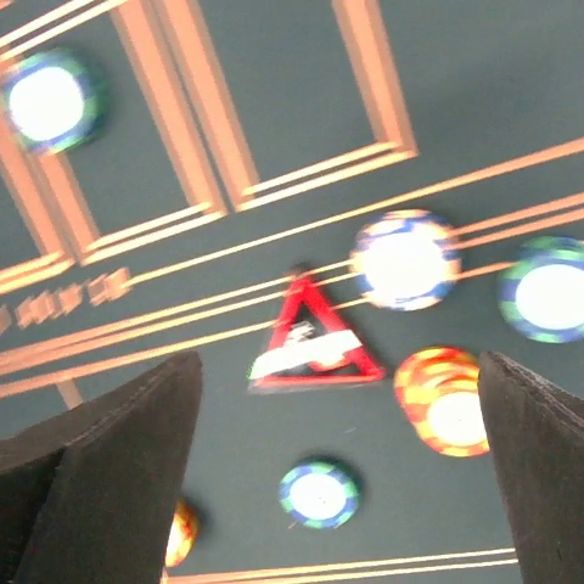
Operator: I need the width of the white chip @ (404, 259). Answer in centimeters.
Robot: approx. 4.5 centimeters
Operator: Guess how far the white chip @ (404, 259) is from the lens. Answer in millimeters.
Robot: approx. 220 millimeters
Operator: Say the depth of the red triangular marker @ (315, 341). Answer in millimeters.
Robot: approx. 249 millimeters
